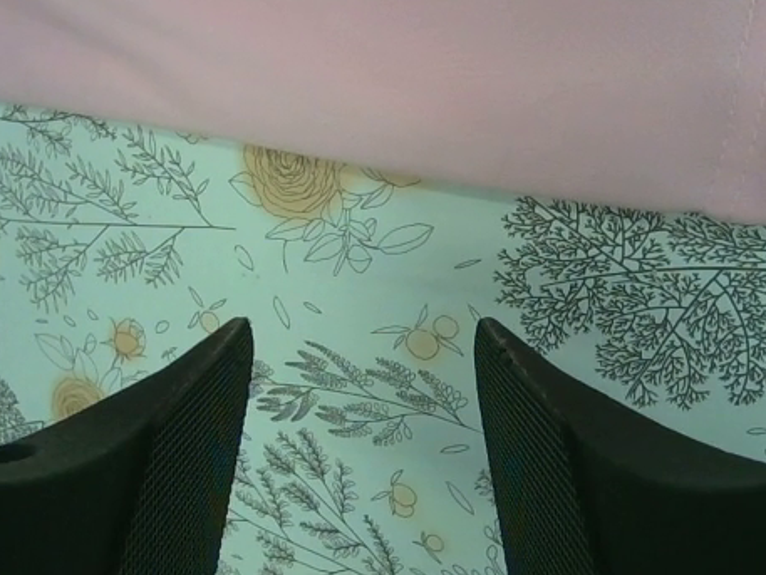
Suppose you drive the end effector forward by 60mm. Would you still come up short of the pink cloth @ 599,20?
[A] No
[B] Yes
B
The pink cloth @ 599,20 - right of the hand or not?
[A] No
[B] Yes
B
